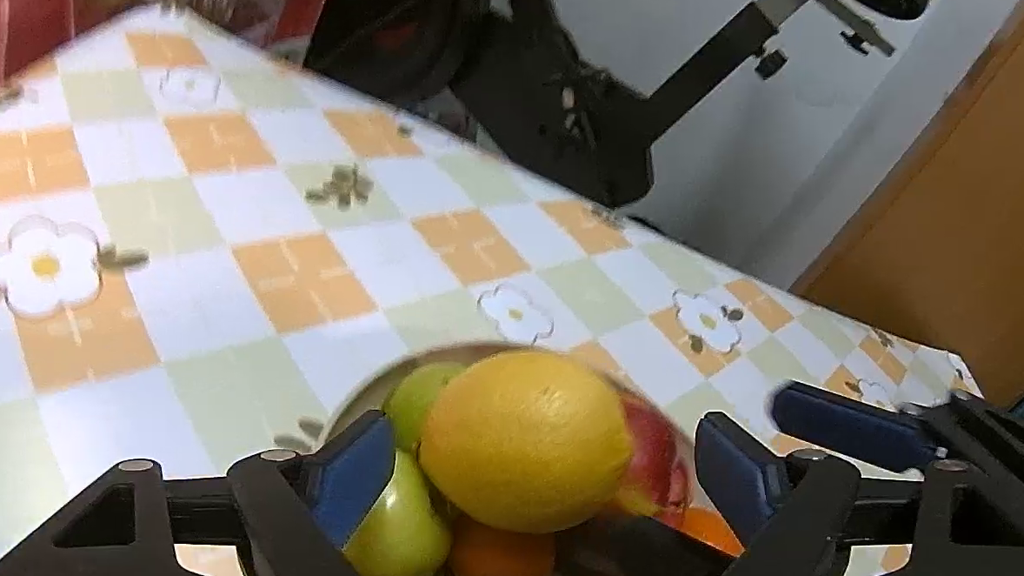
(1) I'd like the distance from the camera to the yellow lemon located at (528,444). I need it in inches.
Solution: 6.8 inches
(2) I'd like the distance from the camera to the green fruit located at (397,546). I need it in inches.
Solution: 7.0 inches
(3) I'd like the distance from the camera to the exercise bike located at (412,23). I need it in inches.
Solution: 42.4 inches
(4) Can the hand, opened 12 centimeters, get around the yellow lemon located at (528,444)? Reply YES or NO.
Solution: YES
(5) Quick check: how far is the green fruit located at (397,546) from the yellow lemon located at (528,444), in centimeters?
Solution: 5.2 centimeters
